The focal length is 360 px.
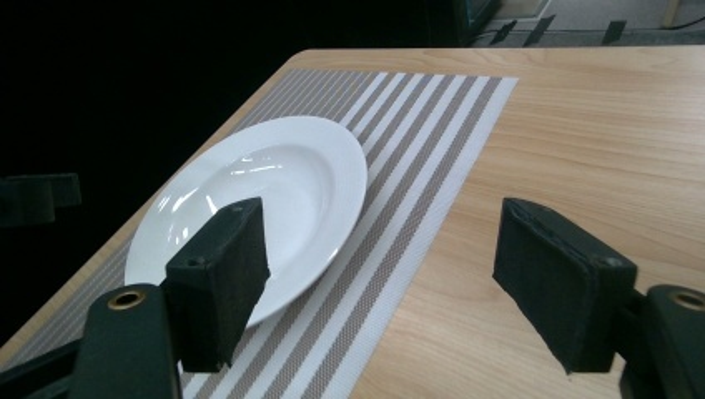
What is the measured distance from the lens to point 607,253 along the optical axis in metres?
0.068

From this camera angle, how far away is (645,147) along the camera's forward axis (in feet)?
0.764

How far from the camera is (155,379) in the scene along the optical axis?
0.049 m

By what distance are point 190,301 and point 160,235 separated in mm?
275

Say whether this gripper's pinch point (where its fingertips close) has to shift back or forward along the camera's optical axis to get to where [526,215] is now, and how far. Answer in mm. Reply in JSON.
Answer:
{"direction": "back", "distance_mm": 26}

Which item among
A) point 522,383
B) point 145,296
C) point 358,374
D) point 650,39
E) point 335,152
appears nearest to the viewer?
point 145,296

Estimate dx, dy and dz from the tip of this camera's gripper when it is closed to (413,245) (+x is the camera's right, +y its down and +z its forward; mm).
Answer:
(33, 25, 136)

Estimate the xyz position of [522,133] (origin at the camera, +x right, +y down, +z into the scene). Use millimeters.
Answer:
(131, -50, 276)

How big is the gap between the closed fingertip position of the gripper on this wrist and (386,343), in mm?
127

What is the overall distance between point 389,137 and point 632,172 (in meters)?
0.179

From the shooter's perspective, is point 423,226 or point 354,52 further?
point 354,52

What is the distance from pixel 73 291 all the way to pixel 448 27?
1.298 m

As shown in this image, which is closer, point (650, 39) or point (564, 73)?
point (564, 73)

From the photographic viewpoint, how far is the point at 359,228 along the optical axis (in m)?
0.273

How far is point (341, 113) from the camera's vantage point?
38.0 centimetres

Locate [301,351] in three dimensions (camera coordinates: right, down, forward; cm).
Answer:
(-3.2, 9.6, 22.8)

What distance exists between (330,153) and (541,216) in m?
0.222

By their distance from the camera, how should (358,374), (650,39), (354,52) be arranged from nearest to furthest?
1. (358,374)
2. (354,52)
3. (650,39)

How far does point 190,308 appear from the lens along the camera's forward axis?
0.068m

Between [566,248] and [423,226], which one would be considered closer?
[566,248]

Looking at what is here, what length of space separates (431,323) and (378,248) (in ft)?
0.215

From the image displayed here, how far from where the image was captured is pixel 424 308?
0.714ft

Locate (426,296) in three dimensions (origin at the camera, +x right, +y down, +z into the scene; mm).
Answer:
(46, 60, 222)

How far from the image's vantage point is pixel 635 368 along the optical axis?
6.3cm

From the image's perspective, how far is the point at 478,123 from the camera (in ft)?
0.983

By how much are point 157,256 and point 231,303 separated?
25.4cm

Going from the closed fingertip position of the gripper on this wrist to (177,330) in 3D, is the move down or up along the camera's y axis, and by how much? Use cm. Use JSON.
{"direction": "down", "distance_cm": 1.9}
